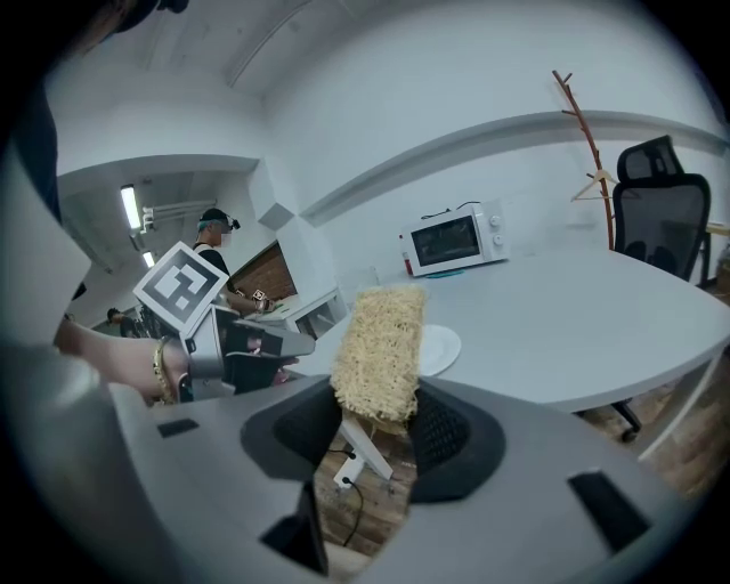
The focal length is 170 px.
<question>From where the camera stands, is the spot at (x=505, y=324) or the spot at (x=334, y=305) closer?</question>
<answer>spot at (x=505, y=324)</answer>
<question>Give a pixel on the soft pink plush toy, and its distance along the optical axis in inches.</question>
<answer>Not in the image</answer>
